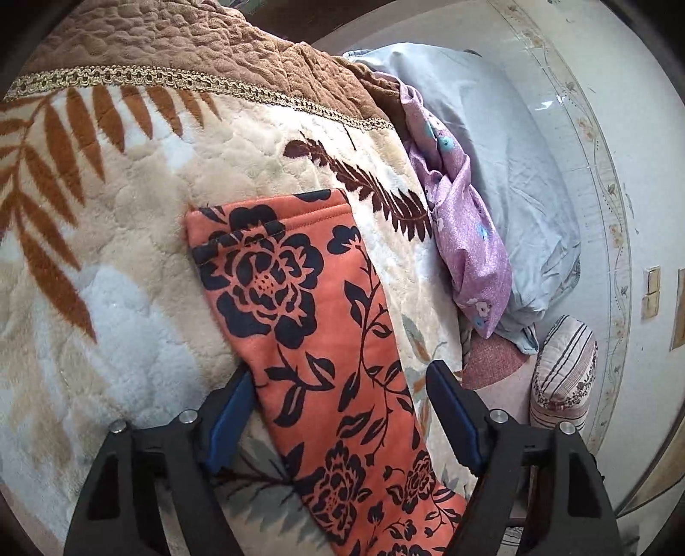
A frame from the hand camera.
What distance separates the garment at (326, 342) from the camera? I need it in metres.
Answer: 0.139 meters
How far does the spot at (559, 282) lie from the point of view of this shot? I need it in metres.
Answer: 0.399 meters
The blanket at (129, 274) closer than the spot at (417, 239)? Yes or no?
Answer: Yes
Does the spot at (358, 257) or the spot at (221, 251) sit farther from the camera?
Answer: The spot at (358, 257)
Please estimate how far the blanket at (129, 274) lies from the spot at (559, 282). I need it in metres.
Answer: 0.614 meters
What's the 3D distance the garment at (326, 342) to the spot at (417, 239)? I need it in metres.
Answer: 0.212 meters
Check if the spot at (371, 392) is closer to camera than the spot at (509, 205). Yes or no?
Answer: Yes
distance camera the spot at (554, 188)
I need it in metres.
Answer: 0.382 meters
